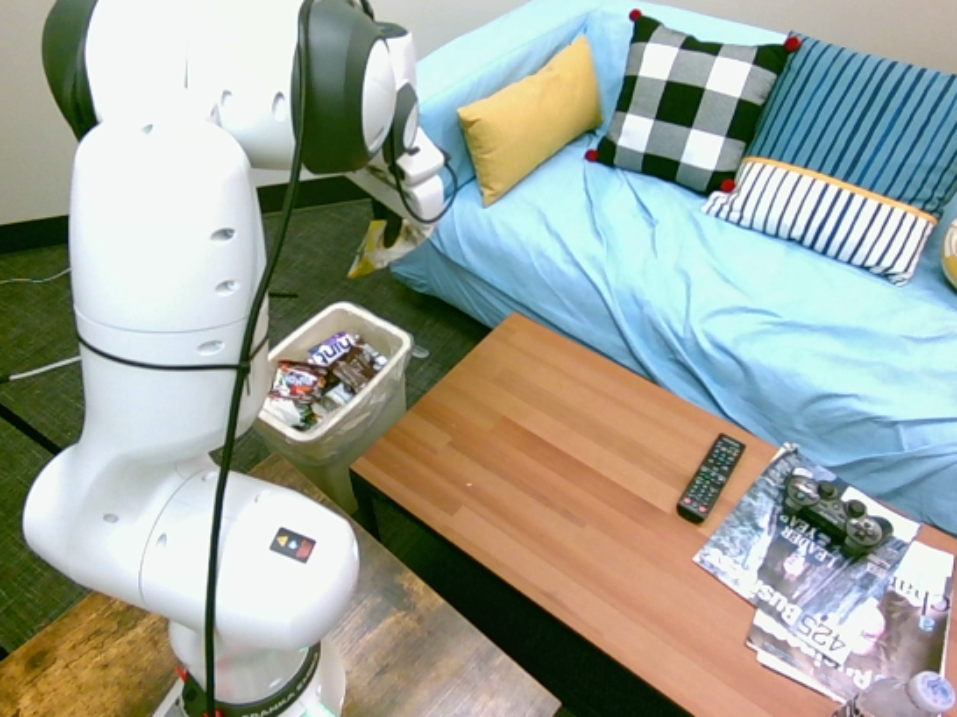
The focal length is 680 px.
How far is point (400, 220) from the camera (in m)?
1.065
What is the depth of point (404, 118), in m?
0.813
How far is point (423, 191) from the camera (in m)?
0.942
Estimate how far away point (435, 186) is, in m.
0.953
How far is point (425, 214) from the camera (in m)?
0.964
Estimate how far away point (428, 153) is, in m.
0.938
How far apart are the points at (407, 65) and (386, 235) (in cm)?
29.7
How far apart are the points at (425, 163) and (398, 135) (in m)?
0.115
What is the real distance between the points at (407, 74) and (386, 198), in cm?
20.2
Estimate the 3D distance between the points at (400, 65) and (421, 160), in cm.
13.1
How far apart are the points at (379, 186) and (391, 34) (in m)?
0.231
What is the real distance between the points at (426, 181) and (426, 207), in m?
0.036
